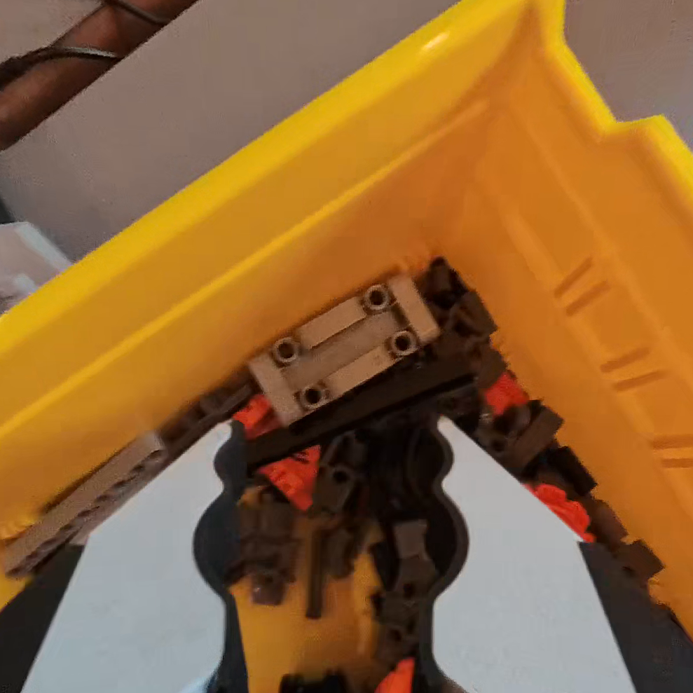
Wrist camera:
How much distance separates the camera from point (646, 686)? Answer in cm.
6.2
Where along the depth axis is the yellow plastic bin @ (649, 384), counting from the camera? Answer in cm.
13.5
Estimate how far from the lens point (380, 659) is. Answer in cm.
17.3
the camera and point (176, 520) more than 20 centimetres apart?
No.
